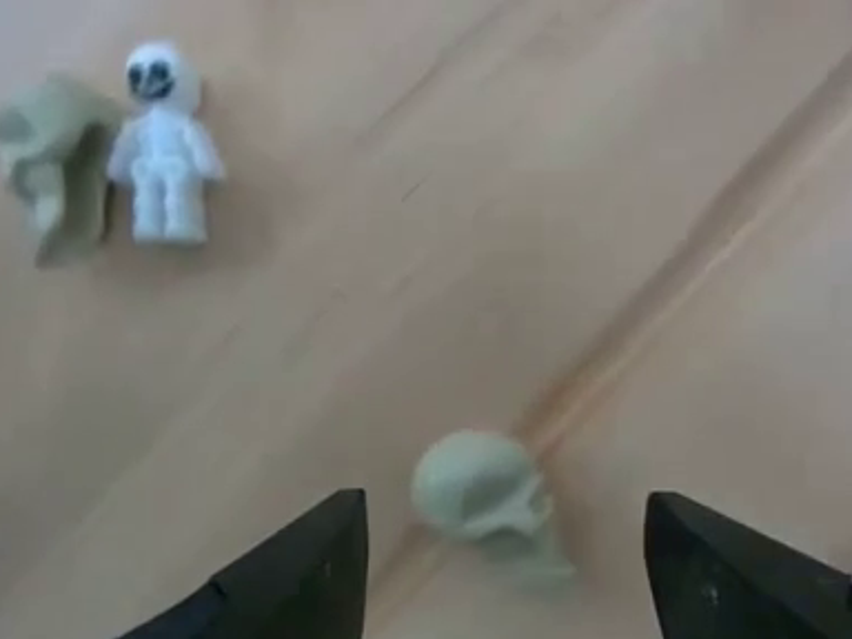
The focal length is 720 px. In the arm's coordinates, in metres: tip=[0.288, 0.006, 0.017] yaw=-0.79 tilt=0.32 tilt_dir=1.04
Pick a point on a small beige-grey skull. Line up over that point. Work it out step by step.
Small beige-grey skull: pixel (482, 491)
Spot straight below the gripper: (509, 507)
Gap right in the image ≈ -0.005 m
Gap up in the image ≈ 0.002 m
Image right, in the arm's axes = (cos(yaw), sin(yaw)) = (cos(-0.79), sin(-0.79)) = (0.704, -0.710)
Image up, in the arm's axes = (-sin(yaw), cos(yaw)) = (0.710, 0.704)
Move = gap right · image right + gap up · image up = -0.005 · (0.704, -0.710) + 0.002 · (0.710, 0.704) = (-0.002, 0.005) m
Goal = tip + move = (0.288, 0.006) + (-0.002, 0.005) = (0.286, 0.011) m
Length of the move = √((-0.002)² + 0.005²) = 0.005 m
Lined up before the move (within 0.02 m)? 0.005 < 0.02, so yes
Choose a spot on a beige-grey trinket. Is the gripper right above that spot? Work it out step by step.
Beige-grey trinket: pixel (56, 163)
Spot straight below the gripper: (509, 507)
Gap right in the image ≈ -0.079 m
Gap up in the image ≈ 0.059 m
Image right, in the arm's axes = (cos(yaw), sin(yaw)) = (cos(-0.79), sin(-0.79)) = (0.704, -0.710)
Image up, in the arm's axes = (-sin(yaw), cos(yaw)) = (0.710, 0.704)
Move = gap right · image right + gap up · image up = -0.079 · (0.704, -0.710) + 0.059 · (0.710, 0.704) = (-0.014, 0.098) m
Goal = tip + move = (0.288, 0.006) + (-0.014, 0.098) = (0.274, 0.104) m
Length of the move = √((-0.014)² + 0.098²) = 0.099 m
Lined up (within 0.02 m)? 0.099 ≥ 0.02, so no
